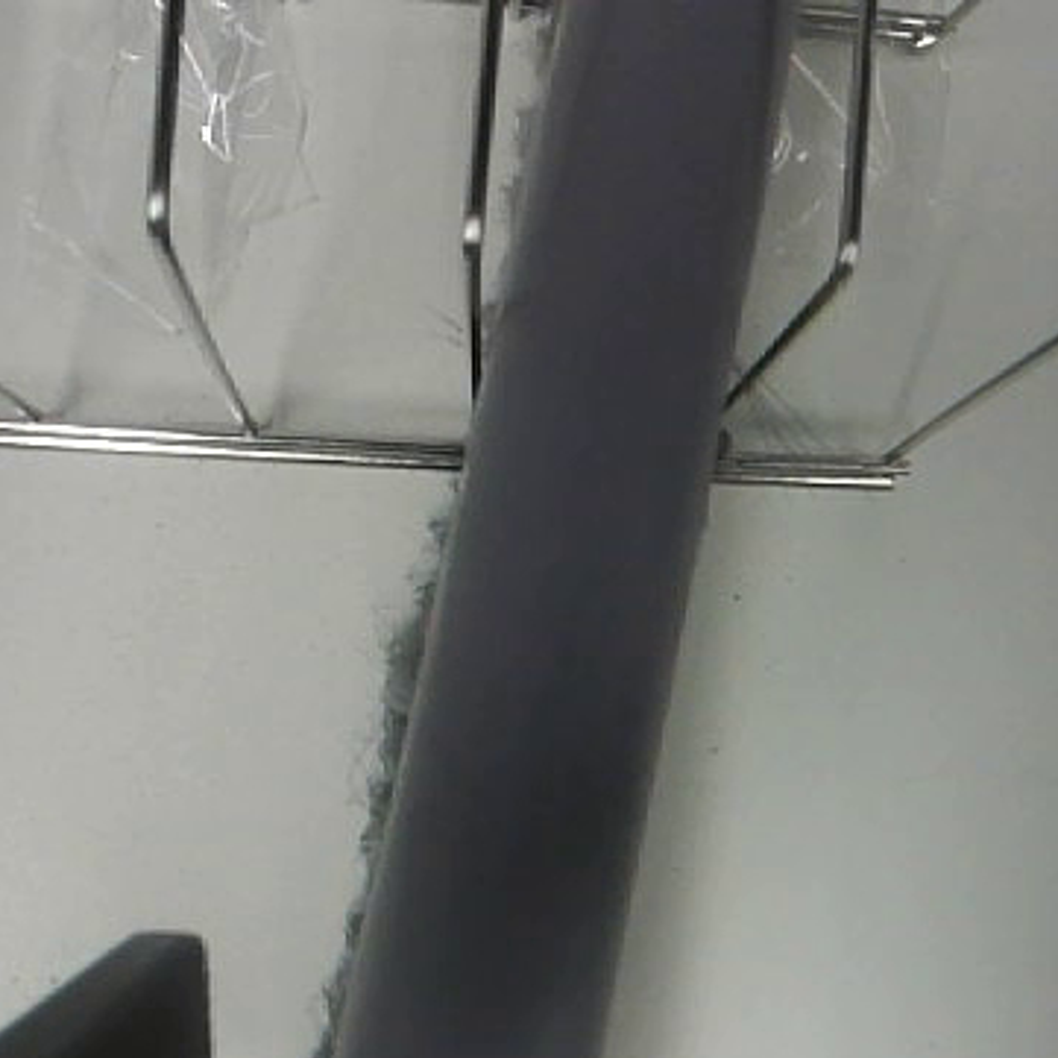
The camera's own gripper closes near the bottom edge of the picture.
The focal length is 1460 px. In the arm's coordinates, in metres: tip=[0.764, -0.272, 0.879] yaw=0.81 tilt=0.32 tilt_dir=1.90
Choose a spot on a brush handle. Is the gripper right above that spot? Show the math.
Brush handle: at (467, 1041)
Where the gripper would land: (590, 916)
Error right in the picture ≈ -0.013 m
Error up in the picture ≈ -0.012 m
Picture right, in the arm's axes = (cos(yaw), sin(yaw)) = (cos(0.81), sin(0.81)) = (0.689, 0.724)
Picture up, in the arm's axes = (-sin(yaw), cos(yaw)) = (-0.724, 0.689)
Move = error right × picture right + error up × picture up = -0.013 × (0.689, 0.724) + (-0.012) × (-0.724, 0.689) = (0.000, -0.018) m
Target = tip + move = (0.764, -0.272) + (0.000, -0.018) = (0.764, -0.290) m
Length of the move = √(0.000² + (-0.018)²) = 0.018 m
Lined up (within 0.02 m)? 0.018 < 0.02, so yes
